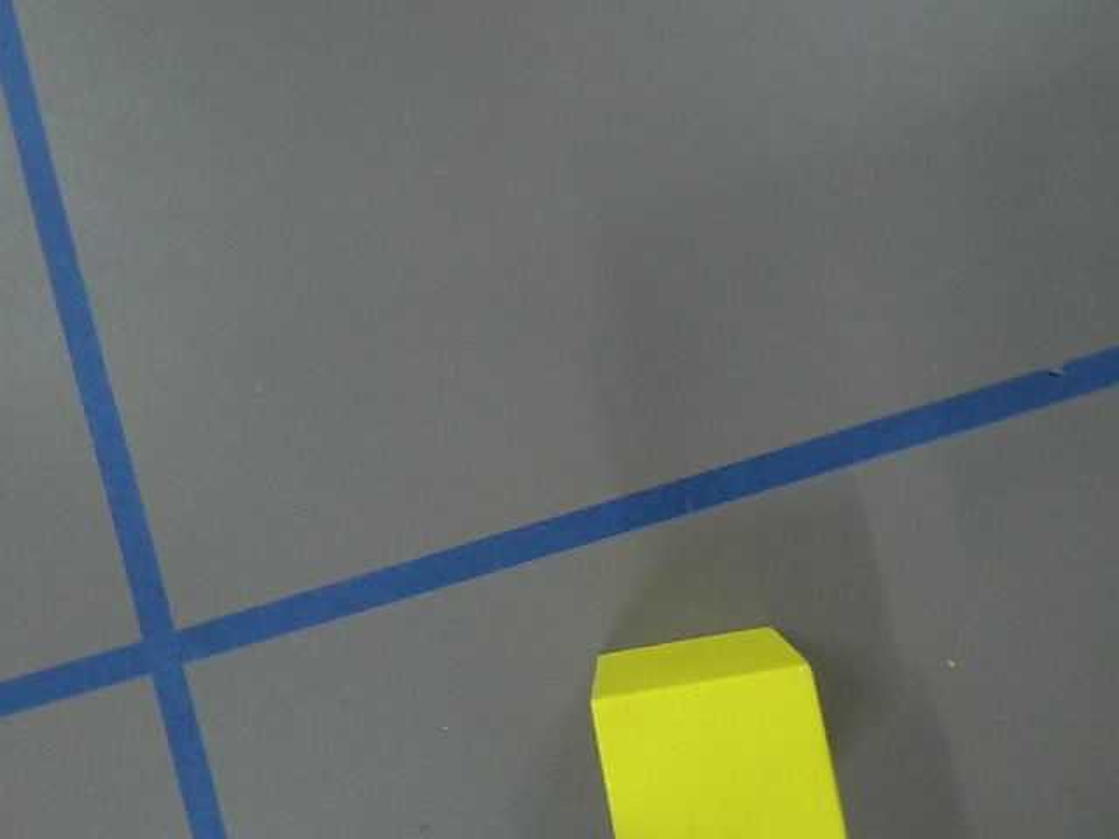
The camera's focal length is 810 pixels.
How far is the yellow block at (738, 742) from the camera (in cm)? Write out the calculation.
Physical size ≈ 5.0 cm
Opposite edges: (603, 766), (824, 728)
Size in pixels = sqrt((824 - 603)^2 + (766 - 728)^2) = 224 px
Depth = focal length * physical size / size in pixels = 810 * 5.0 / 224 = 18.1 cm
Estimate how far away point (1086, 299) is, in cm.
22.8
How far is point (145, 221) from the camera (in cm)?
25.4
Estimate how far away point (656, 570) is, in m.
0.235
